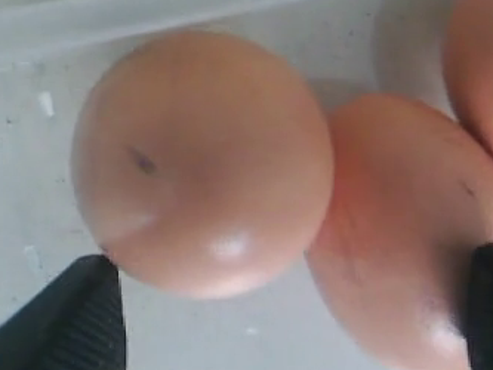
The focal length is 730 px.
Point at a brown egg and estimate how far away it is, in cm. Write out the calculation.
Location: (203, 154)
Edges: (202, 33), (202, 296)
Apparent size = 296 - 33 = 263 px
True size ≈ 4.3 cm
Distance = focal length · true size / apparent size = 730 · 4.3 / 263 = 11.9 cm
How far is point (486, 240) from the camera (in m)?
0.122
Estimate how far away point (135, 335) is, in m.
0.162
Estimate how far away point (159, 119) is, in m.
0.112
